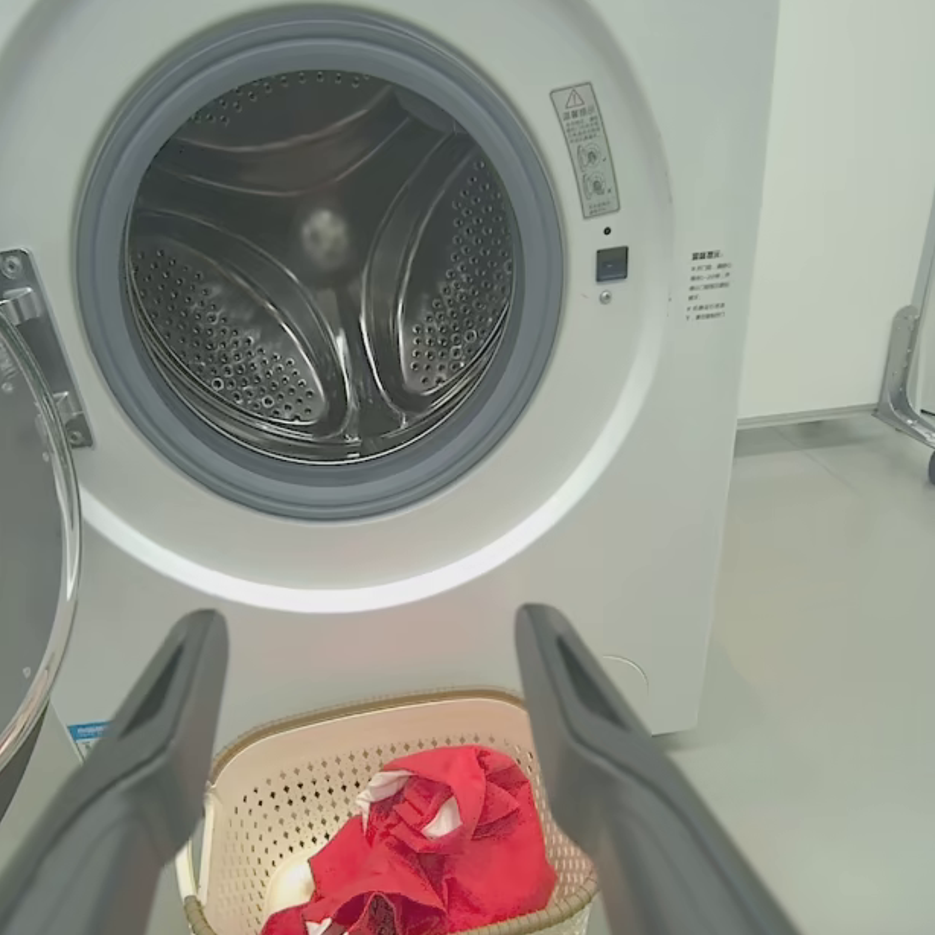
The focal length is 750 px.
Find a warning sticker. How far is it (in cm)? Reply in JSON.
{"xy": [579, 113], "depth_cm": 47.3}
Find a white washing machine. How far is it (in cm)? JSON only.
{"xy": [410, 448], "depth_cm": 58.3}
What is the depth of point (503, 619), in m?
0.650
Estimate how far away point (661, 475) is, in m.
0.581
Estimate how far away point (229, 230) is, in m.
0.535
